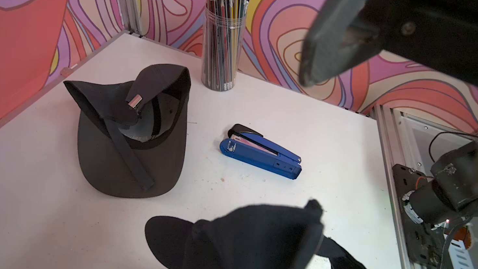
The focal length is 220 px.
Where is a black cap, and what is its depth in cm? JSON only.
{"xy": [144, 135], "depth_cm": 40.9}
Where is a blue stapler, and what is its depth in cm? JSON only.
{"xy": [245, 146], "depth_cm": 40.1}
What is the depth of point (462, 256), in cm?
38.1
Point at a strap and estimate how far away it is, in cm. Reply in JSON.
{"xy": [133, 163], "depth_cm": 34.7}
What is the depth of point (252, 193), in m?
0.382
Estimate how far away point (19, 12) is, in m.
0.382
